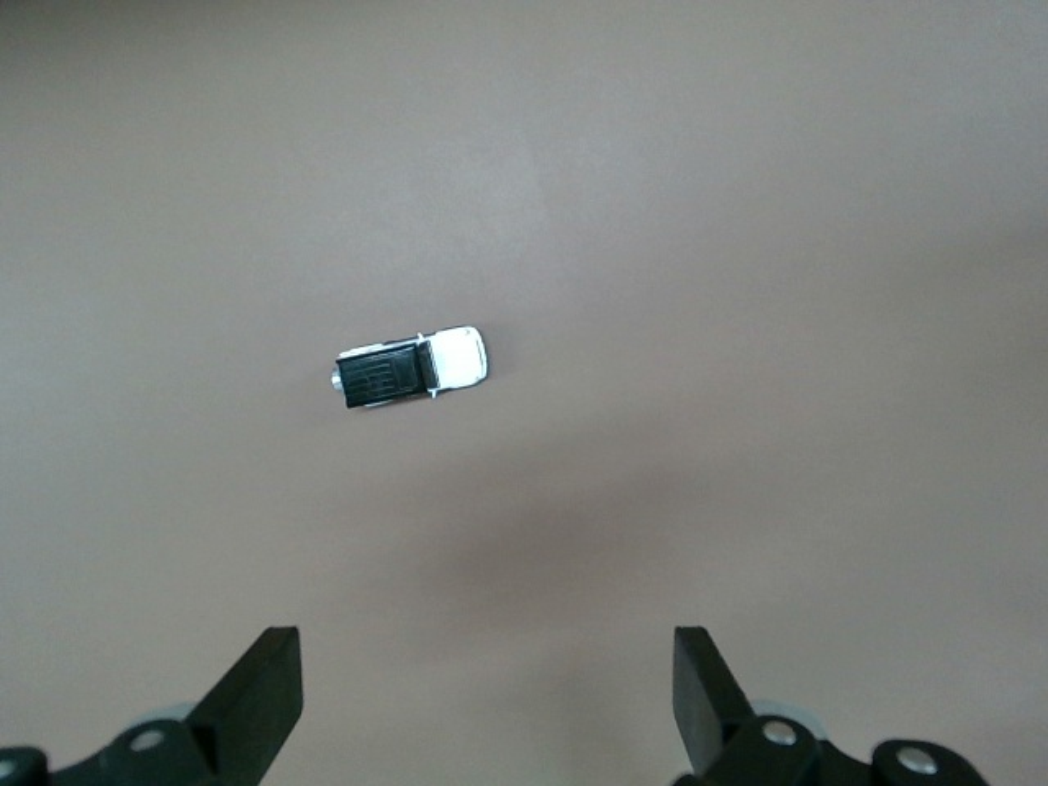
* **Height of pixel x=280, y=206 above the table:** 0.0 in
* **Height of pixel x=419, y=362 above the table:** 1.5 in
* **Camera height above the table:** 22.5 in
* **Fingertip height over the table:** 16.4 in
